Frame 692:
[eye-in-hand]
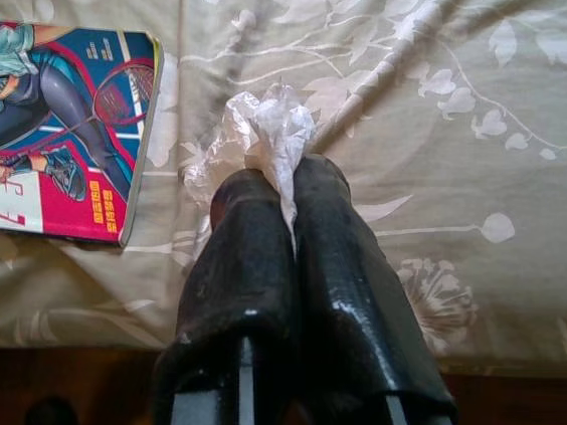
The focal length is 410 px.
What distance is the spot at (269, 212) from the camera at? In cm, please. 6.5 centimetres
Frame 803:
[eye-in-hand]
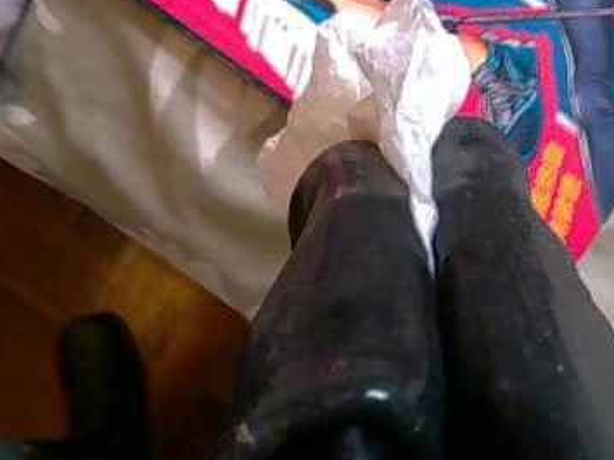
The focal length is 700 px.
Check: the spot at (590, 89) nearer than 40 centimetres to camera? yes
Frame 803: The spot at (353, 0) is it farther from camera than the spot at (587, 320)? yes
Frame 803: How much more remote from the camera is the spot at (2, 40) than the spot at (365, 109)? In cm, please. 13.6 centimetres
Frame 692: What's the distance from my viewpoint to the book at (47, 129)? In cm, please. 23.8 centimetres
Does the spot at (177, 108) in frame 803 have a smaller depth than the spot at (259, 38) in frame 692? yes
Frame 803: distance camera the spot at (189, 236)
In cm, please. 23.4 centimetres
